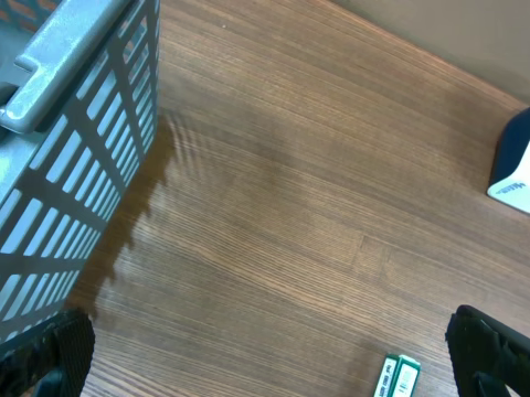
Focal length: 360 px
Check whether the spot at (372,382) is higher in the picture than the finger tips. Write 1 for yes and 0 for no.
0.

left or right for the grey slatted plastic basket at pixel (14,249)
Looks like left.

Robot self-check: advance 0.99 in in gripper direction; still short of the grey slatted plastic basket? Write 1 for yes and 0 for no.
1

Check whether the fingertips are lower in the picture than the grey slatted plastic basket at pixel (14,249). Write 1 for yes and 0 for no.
1.

